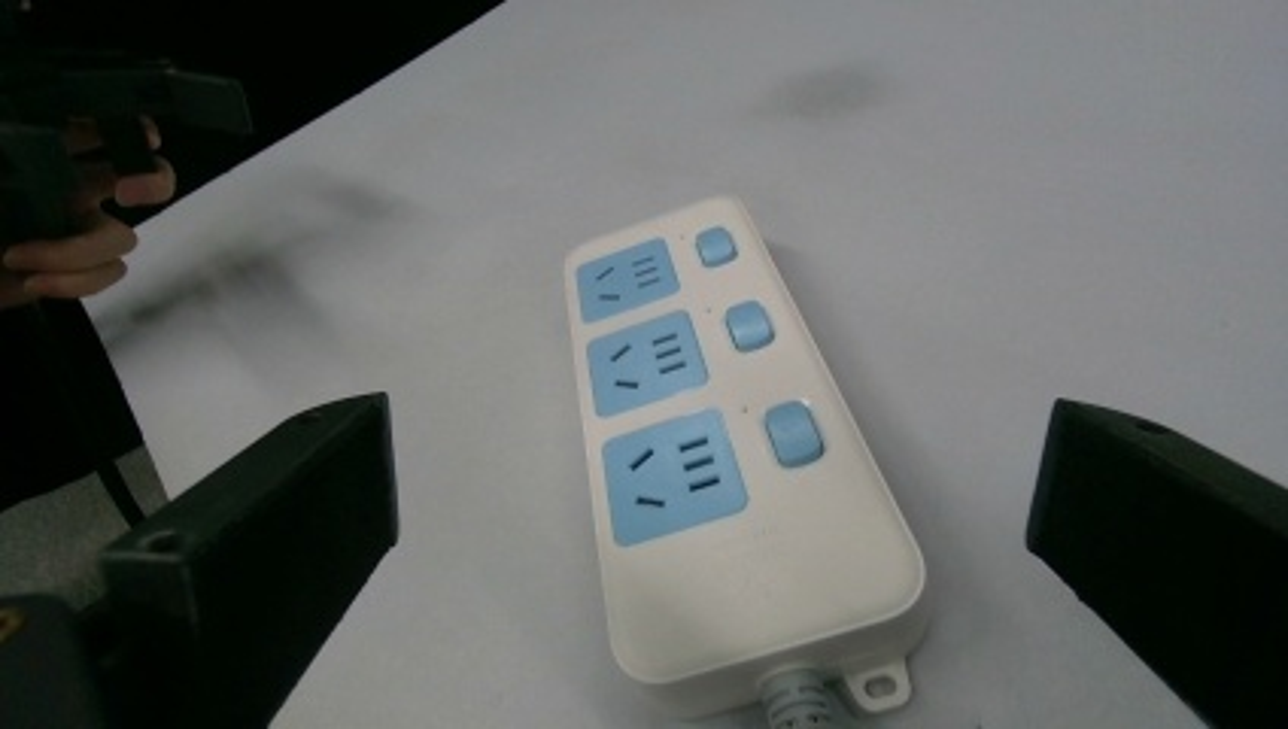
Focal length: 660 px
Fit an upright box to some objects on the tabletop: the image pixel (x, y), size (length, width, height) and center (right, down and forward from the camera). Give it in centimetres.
white power strip: [748, 533], [16.4, 7.0, 3.1], [1.9, 1.6, 19.7] cm

